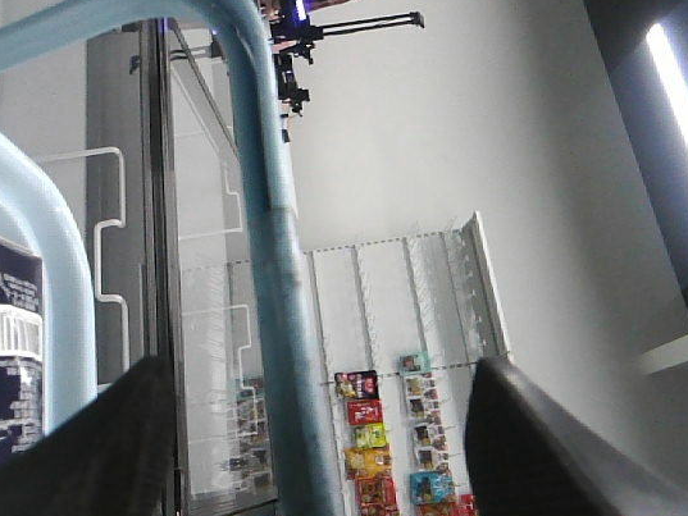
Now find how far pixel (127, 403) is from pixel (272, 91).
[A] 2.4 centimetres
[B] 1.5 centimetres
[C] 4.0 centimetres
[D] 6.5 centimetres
[D] 6.5 centimetres

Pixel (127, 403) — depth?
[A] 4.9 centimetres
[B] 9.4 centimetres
[B] 9.4 centimetres

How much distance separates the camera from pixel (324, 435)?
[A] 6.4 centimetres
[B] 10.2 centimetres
[B] 10.2 centimetres

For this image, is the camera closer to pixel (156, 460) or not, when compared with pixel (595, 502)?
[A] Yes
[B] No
[B] No

